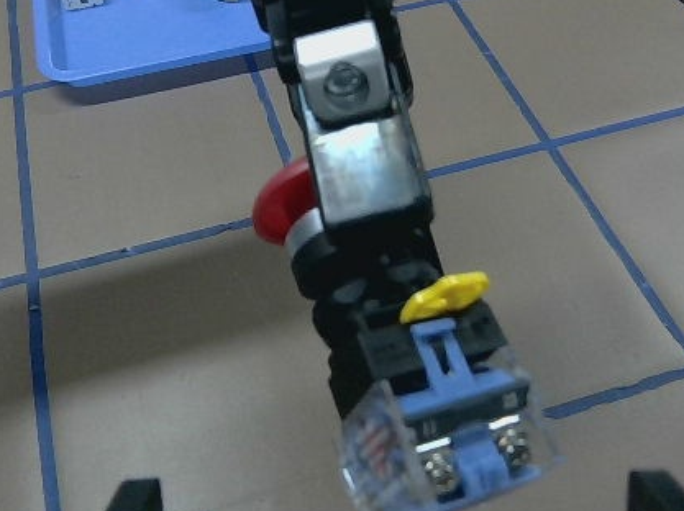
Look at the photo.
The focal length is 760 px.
Prompt: Need depth of the button located at (446,297) from the camera. Reply in plain English.
Response: The button located at (446,297) sits about 10.4 inches away.

Prompt: Give me the depth of point (105,117). Reply in plain English.
Response: The camera is 29.4 inches from point (105,117).

Prompt: Given 20 inches, is point (597,266) nearer the camera than that? (yes/no)
Response: No

Prompt: Can you measure point (548,310) to the button located at (446,297)? Reply in plain English.
Response: Around 14.4 inches.

Prompt: Measure how far point (624,246) and point (392,112) are from each other. Reply in plain English.
Response: It comes to 16.8 inches.

Prompt: If I drew a straight line from point (74,223) to point (28,334), how long would it be? Reply in plain English.
Response: The distance is about 4.4 inches.

